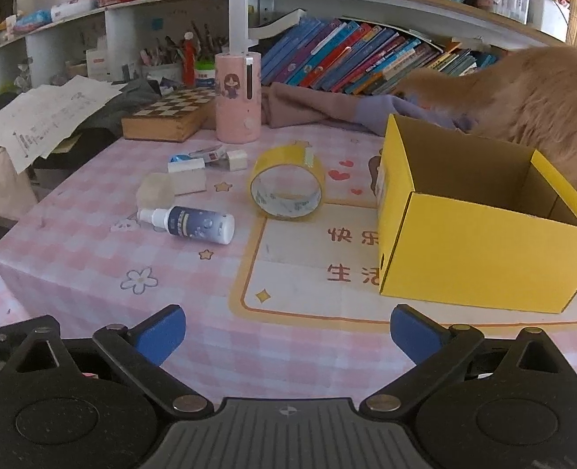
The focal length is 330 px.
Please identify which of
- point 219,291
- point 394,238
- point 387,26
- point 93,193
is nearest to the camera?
point 394,238

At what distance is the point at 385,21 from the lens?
787 mm

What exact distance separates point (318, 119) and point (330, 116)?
0.03m

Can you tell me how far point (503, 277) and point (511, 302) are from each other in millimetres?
44

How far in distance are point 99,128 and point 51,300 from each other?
44.4 cm

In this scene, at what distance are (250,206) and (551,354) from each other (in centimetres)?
40.0

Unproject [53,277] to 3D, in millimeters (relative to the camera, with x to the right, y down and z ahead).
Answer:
(-275, 51, 313)

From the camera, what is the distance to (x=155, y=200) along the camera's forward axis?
402mm

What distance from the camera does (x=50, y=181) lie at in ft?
2.05

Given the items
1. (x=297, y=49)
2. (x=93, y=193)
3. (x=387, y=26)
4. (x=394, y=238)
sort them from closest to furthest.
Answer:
(x=394, y=238), (x=93, y=193), (x=387, y=26), (x=297, y=49)

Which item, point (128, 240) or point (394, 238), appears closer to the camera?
point (394, 238)

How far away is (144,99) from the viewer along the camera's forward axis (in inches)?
26.72

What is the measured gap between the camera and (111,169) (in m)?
0.51

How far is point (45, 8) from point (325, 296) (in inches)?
58.91

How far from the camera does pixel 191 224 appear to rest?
366mm

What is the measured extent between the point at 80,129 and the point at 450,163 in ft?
2.42

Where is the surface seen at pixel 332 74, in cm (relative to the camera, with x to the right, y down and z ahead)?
(11.3, -40.3, 76.1)

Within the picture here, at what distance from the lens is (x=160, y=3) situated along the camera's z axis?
850mm

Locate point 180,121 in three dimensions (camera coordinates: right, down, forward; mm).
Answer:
(-206, -215, 578)

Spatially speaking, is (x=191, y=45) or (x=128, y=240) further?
(x=191, y=45)

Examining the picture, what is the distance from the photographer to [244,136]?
23.38 inches

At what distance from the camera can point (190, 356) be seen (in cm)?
31.8

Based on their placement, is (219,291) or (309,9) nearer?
(219,291)
